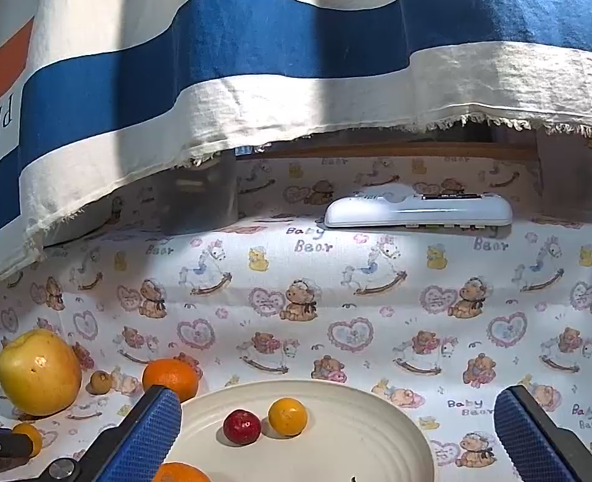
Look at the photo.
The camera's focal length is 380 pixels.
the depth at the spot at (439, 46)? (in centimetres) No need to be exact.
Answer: 20 centimetres
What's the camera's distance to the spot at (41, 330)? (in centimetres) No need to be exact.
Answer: 30 centimetres
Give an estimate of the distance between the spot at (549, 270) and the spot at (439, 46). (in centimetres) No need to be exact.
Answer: 19 centimetres
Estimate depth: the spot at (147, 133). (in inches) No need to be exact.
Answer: 11 inches
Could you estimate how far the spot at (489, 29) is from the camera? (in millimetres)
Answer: 179 millimetres
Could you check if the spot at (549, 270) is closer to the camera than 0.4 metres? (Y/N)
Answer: Y
